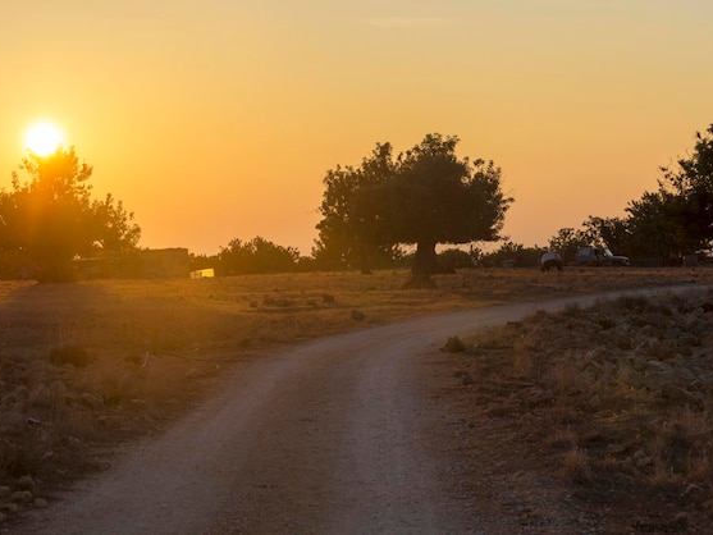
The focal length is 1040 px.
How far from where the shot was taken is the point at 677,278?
64.3 metres

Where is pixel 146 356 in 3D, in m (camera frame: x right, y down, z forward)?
(-5.26, 2.23, 25.95)

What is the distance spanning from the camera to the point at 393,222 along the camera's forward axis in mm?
60791

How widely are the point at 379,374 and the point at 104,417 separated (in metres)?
7.37

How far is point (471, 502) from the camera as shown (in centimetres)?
1102

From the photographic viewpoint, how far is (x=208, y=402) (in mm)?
19116

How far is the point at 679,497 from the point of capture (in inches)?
435

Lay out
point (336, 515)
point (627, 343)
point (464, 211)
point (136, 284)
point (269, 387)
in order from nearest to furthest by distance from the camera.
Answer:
point (336, 515) → point (269, 387) → point (627, 343) → point (464, 211) → point (136, 284)

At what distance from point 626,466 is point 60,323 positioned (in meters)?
29.4

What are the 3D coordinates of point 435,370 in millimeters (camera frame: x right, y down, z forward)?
(1779, 2310, 23311)

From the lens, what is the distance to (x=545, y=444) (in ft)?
45.6

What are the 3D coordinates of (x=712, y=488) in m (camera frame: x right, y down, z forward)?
(3.74, 2.32, 10.97)

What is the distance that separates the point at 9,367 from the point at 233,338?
9952 mm

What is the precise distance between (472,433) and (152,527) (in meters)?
6.51

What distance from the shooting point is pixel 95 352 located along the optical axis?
2839 centimetres

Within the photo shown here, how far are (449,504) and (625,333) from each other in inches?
987

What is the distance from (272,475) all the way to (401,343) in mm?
17450

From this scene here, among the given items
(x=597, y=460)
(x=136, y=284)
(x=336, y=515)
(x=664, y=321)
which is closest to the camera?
(x=336, y=515)

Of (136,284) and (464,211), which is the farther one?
(136,284)

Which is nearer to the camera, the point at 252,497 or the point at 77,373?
the point at 252,497

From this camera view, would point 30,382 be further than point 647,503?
Yes

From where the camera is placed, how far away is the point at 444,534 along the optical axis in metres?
9.66

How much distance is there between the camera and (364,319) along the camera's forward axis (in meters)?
39.9
